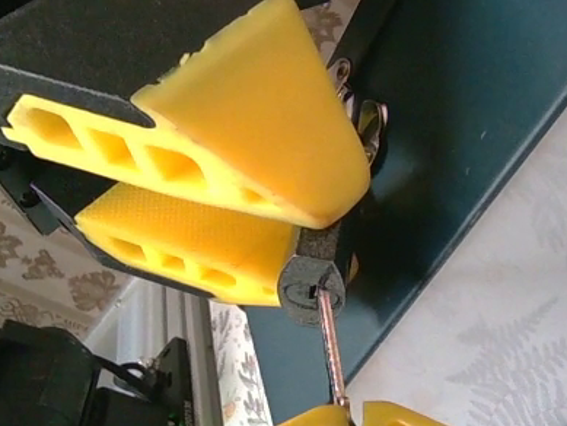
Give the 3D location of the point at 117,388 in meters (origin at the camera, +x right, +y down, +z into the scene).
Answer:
(-0.133, 0.142, 0.475)

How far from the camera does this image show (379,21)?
0.477ft

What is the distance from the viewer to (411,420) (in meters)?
0.081

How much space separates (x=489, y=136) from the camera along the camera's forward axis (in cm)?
10.6

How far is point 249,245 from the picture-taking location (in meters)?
0.130

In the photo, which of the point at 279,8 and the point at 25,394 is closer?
the point at 279,8

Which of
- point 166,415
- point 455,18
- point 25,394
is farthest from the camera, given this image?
point 166,415

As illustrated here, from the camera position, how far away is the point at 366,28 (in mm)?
151

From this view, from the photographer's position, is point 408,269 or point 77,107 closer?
point 77,107

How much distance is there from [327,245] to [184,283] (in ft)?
0.174

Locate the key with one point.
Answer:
(330, 355)

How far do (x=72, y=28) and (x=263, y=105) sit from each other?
34 millimetres

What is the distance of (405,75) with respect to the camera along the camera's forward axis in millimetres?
134

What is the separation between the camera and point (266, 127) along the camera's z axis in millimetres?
95

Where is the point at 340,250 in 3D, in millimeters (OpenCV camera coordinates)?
(11, 7, 104)

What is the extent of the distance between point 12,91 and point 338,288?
0.065 metres

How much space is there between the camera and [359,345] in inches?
5.31

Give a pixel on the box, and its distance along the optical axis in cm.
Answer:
(531,57), 10.1 cm

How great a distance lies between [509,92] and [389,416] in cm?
6.3
